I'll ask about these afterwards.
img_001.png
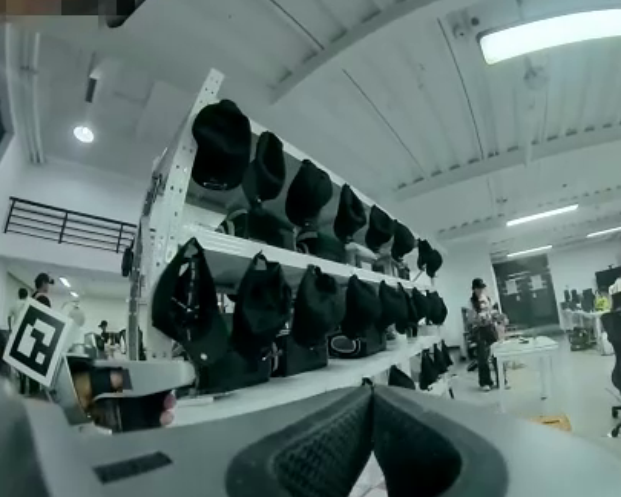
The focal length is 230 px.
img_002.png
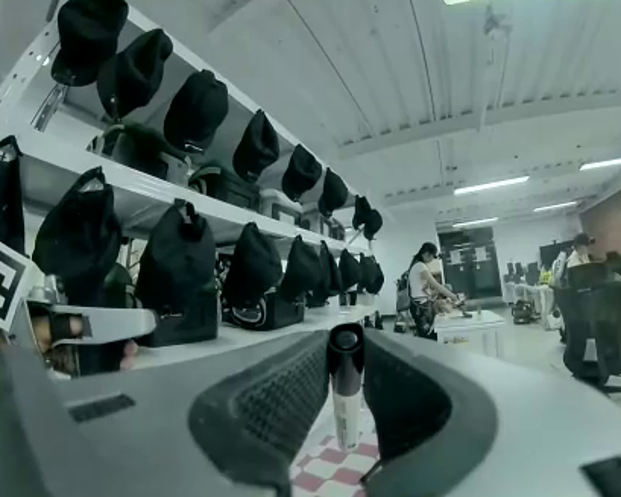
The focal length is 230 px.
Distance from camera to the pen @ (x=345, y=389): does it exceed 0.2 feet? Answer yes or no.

yes

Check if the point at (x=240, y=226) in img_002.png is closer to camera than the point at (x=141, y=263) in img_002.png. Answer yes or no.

no

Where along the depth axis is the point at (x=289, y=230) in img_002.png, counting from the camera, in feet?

about 3 feet

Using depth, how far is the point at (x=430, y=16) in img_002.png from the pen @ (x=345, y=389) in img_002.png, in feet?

about 7 feet

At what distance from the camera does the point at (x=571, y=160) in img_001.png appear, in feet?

about 5 feet

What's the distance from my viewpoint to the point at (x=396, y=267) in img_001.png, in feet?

about 5 feet

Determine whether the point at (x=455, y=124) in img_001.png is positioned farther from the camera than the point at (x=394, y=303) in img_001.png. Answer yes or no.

yes

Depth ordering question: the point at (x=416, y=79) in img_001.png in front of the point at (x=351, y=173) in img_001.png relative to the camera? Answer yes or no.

yes

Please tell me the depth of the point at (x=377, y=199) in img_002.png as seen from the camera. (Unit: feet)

about 14 feet

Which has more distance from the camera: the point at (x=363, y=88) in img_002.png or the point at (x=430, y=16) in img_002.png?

the point at (x=363, y=88) in img_002.png

